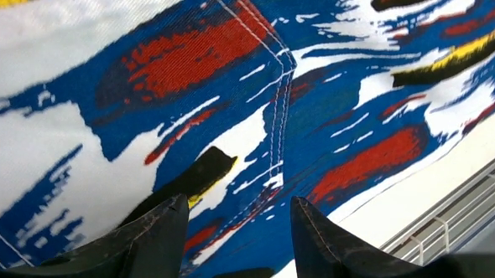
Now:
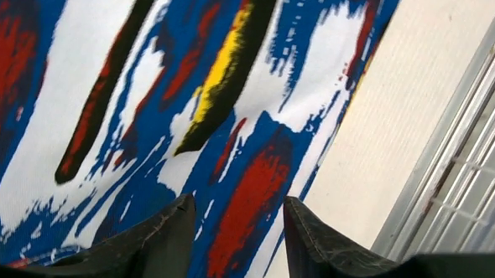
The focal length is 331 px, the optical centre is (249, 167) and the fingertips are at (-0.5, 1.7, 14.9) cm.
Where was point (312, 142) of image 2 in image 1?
[438, 149]
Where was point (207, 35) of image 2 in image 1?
[485, 23]
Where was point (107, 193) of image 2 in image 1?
[349, 50]
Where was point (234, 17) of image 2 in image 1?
[494, 30]
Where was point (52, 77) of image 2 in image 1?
out of view
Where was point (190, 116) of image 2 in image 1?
[435, 59]
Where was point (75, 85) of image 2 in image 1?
out of view
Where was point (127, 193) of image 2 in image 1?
[347, 66]
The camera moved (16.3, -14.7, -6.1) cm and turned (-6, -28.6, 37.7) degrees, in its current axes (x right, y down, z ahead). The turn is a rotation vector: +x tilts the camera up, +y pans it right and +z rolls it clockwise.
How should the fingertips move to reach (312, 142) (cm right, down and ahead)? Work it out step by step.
Same point in image 1: (438, 149)
Lens distortion: small
With the camera's turn undone = (438, 149) rotated by (6, 28.6, -37.7) degrees = (665, -165)
Shift in x = 665 - 312 = 353 px
Pixels from centre = 665 - 249 = 416 px
Depth = (focal length * move right - pixels from centre * move ahead) / shift = (331 * 16.3 - 416 * (-6.1)) / 353 = (5395.3 - (-2537.6)) / 353 = 7932.9 / 353 = 22.5 cm
Right of the camera = (x - centre x) * depth / focal length = (312 - 249) * 22.5 / 331 = 4.3 cm
Down from the camera = (y - centre y) * depth / focal length = (142 - 167) * 22.5 / 331 = -1.7 cm
From the fingertips = (right, down, depth) - fingertips = (4.3, -1.7, 22.5) - (-0.5, 1.7, 14.9) = (4.8, -3.4, 7.6) cm
Would closing now pinch that exact spot? no
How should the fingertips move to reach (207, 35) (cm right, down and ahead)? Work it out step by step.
Same point in image 1: (485, 23)
Lens distortion: small
With the camera's turn undone = (485, 23) rotated by (6, 28.6, -37.7) degrees = (618, -414)
Shift in y = -414 - 35 = -449 px
Pixels from centre = -414 - 167 = -581 px
Depth = (focal length * move down - pixels from centre * move ahead) / shift = (331 * (-14.7) - (-581) * (-6.1)) / (-449) = (-4865.7 - 3544.1) / (-449) = -8409.8 / (-449) = 18.7 cm
Right of the camera = (x - centre x) * depth / focal length = (207 - 249) * 18.7 / 331 = -2.4 cm
Down from the camera = (y - centre y) * depth / focal length = (35 - 167) * 18.7 / 331 = -7.5 cm
From the fingertips = (right, down, depth) - fingertips = (-2.4, -7.5, 18.7) - (-0.5, 1.7, 14.9) = (-1.9, -9.2, 3.8) cm
Would closing now pinch that exact spot? no
